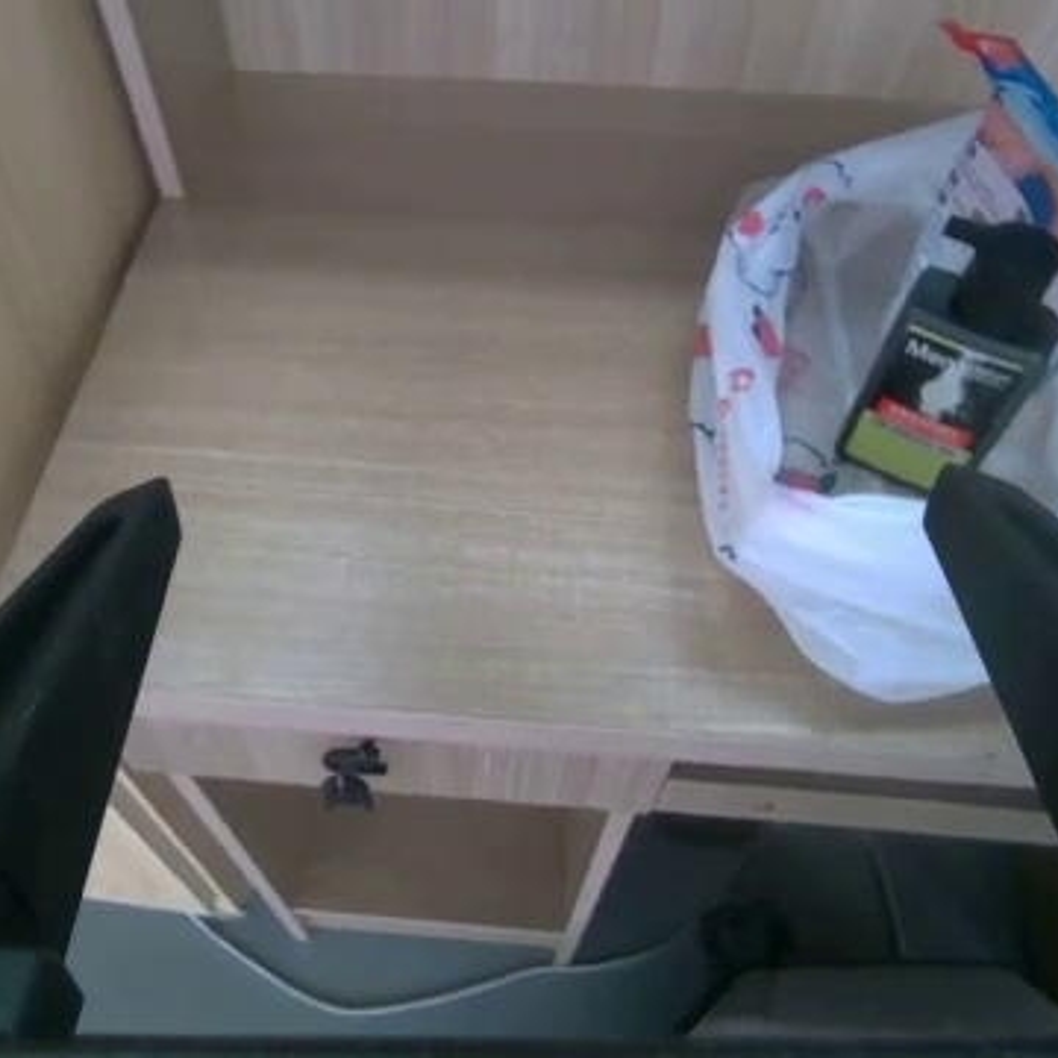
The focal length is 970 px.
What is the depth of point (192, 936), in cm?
104.2
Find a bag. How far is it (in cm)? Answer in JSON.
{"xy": [827, 248], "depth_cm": 56.6}
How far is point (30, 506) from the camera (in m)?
0.469
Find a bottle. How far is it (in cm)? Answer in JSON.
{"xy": [971, 342], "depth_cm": 40.5}
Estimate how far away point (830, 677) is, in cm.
42.3
